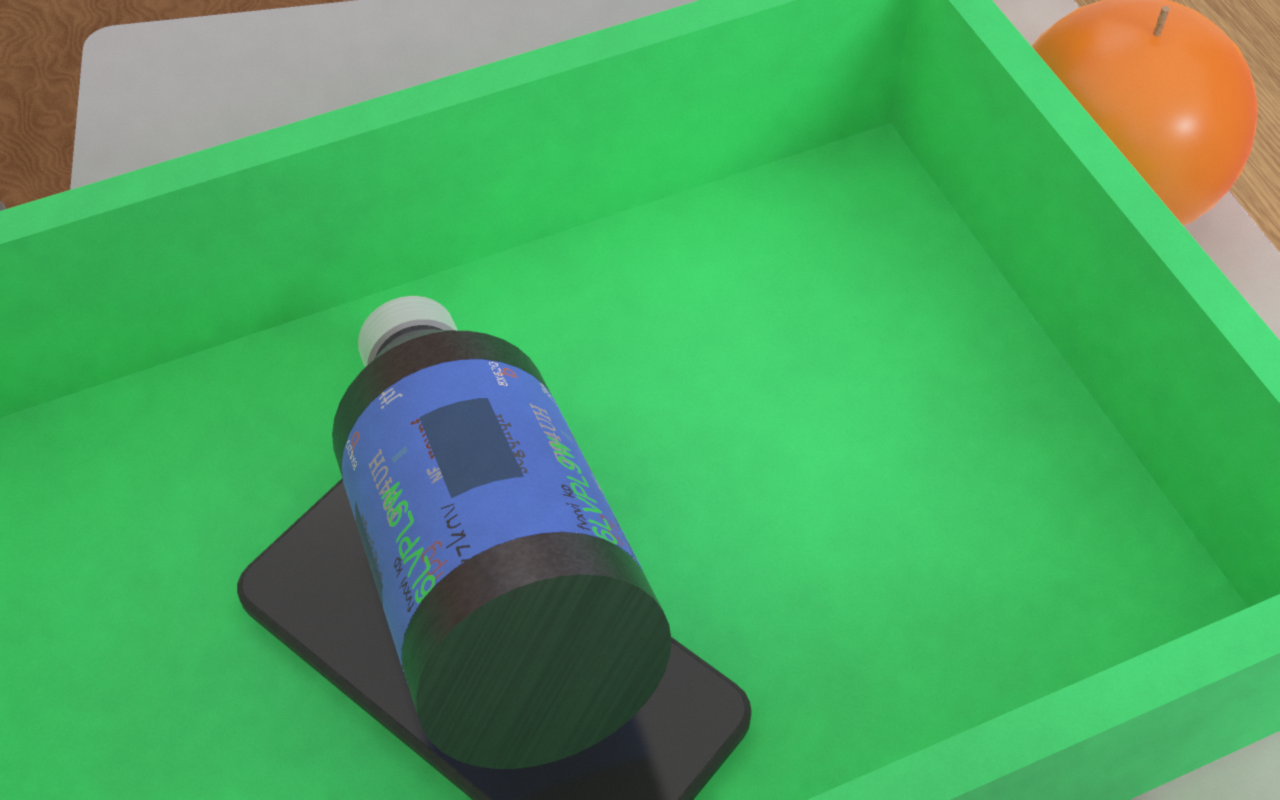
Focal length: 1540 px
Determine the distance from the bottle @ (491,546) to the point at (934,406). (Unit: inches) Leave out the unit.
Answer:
7.3
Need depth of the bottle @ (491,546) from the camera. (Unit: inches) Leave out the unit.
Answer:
13.9
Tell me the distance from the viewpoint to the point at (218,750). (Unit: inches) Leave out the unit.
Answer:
16.6
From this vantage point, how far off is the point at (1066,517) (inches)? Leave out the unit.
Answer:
18.2
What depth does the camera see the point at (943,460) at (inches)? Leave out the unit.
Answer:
18.7
